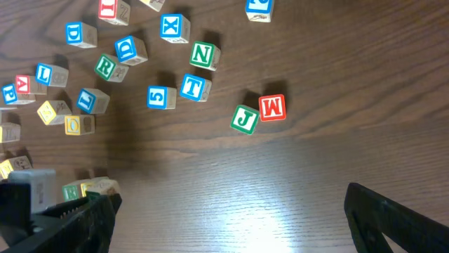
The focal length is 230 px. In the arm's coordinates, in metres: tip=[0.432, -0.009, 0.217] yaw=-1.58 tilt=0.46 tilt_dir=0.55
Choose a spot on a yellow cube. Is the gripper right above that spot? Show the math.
Yellow cube: at (53, 109)
Where the gripper would land: (264, 143)
Error right in the picture ≈ -0.331 m
Error up in the picture ≈ 0.046 m
Picture right, in the arm's axes = (cos(yaw), sin(yaw)) = (cos(-1.58), sin(-1.58)) = (-0.009, -1.000)
Picture up, in the arm's axes = (-sin(yaw), cos(yaw)) = (1.000, -0.009)
Move = error right * picture right + error up * picture up = -0.331 * (-0.009, -1.000) + 0.046 * (1.000, -0.009) = (0.049, 0.331) m
New position = tip + move = (0.432, -0.009) + (0.049, 0.331) = (0.481, 0.322) m
Length of the move = sqrt(0.049^2 + 0.331^2) = 0.335 m
Lined up (within 0.02 m)? 0.335 >= 0.02, so no
